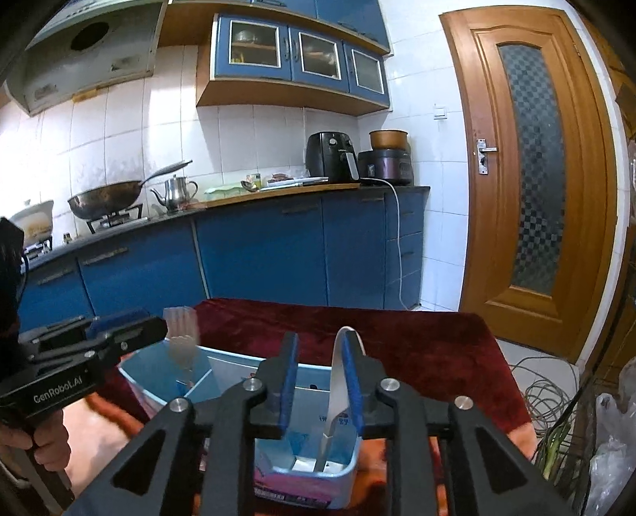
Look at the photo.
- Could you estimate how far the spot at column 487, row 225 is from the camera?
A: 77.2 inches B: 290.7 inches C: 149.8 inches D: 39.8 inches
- D
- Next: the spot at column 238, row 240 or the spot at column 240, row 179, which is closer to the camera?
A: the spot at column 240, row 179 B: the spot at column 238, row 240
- B
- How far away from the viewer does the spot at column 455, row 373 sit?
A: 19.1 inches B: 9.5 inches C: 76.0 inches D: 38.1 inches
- B
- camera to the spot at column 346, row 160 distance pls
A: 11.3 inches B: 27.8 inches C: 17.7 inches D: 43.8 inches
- D
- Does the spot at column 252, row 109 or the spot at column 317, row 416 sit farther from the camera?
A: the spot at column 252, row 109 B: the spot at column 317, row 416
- A
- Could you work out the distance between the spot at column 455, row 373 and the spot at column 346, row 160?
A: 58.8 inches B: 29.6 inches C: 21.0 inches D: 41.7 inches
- D
